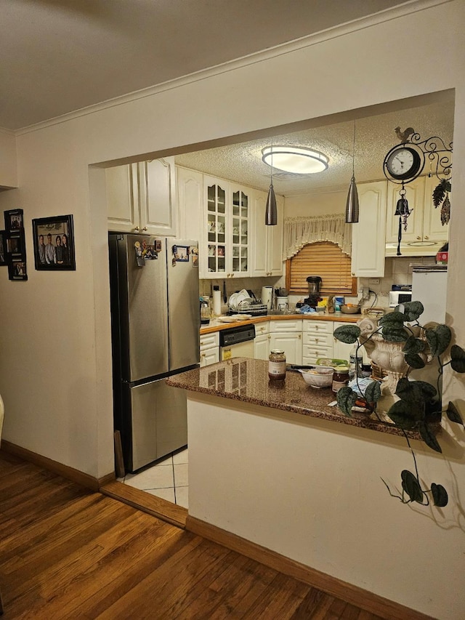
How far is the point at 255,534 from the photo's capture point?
213 cm

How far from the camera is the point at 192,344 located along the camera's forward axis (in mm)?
3443

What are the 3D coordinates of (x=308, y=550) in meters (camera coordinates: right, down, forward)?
(0.36, 1.12, 1.97)

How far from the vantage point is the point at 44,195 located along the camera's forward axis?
289 cm

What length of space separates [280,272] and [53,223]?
137 inches

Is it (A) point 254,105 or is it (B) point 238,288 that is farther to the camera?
(B) point 238,288

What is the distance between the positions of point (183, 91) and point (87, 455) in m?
2.34

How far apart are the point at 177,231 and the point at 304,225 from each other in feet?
7.24

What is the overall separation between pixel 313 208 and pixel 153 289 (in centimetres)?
315

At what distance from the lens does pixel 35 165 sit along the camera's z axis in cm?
293

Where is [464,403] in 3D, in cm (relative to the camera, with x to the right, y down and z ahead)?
(85, 34, 154)

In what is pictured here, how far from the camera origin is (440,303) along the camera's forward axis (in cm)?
175

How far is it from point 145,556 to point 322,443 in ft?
3.66

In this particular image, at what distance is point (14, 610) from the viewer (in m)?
1.83

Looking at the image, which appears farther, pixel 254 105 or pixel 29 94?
pixel 29 94

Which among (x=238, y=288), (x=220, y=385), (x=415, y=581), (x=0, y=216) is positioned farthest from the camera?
(x=238, y=288)

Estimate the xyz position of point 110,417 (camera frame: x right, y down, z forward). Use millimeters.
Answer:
(-836, 735, 2883)

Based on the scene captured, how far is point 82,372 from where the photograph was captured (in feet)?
9.29

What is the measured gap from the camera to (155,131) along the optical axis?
7.48 ft

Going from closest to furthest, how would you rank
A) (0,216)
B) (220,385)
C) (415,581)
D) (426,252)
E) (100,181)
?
(415,581) < (220,385) < (100,181) < (0,216) < (426,252)

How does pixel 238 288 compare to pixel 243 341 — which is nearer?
pixel 243 341

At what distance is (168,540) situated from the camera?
230 centimetres

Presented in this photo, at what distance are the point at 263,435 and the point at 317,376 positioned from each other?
395 mm
